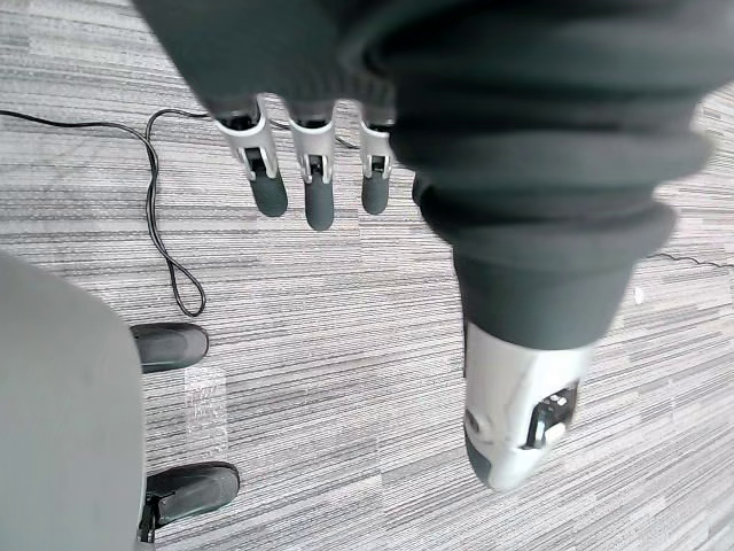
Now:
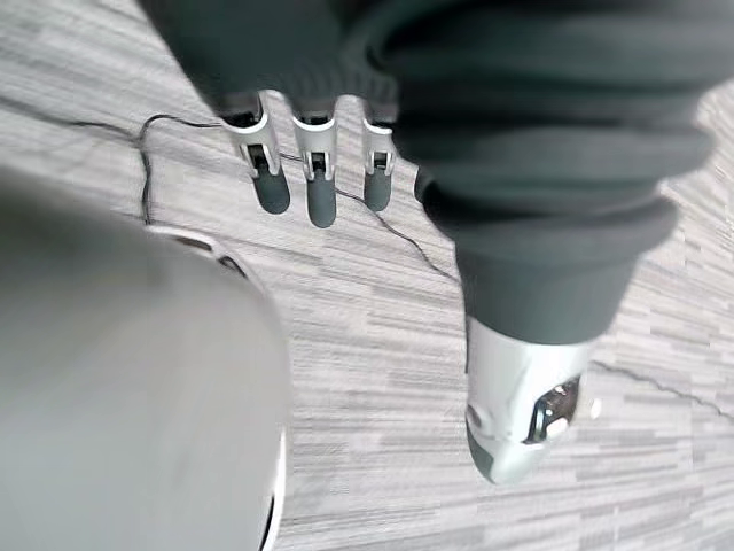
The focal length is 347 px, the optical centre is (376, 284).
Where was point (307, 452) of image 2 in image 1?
[382, 391]
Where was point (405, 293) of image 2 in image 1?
hidden
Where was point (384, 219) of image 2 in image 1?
hidden
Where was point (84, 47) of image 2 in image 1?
[76, 48]
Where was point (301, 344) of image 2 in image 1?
[353, 299]
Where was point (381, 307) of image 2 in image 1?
[417, 248]
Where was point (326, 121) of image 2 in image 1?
on the gripper
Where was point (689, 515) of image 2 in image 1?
out of view
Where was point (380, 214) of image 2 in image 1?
hidden
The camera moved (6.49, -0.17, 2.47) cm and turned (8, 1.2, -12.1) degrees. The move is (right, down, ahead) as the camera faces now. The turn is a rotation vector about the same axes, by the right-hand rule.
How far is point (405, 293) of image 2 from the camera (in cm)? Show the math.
In image 1: hidden, so can't triangulate
Depth by eye ~ 74.7 cm
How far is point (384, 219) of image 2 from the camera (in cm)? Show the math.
In image 1: hidden, so can't triangulate
Depth by eye ~ 74.2 cm
